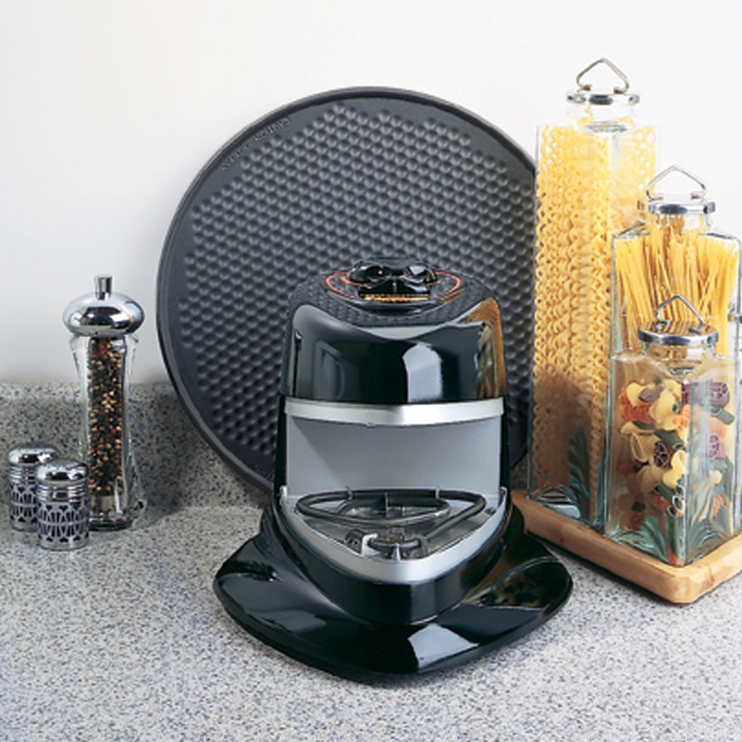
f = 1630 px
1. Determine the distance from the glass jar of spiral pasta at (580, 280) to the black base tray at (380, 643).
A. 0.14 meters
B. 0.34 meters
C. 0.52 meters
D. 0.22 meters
B
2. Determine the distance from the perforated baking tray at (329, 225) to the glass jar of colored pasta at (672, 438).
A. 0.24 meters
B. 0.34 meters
B
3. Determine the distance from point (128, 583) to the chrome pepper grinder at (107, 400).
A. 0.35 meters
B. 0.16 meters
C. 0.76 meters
B
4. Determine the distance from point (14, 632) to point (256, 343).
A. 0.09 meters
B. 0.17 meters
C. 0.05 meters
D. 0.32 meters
D
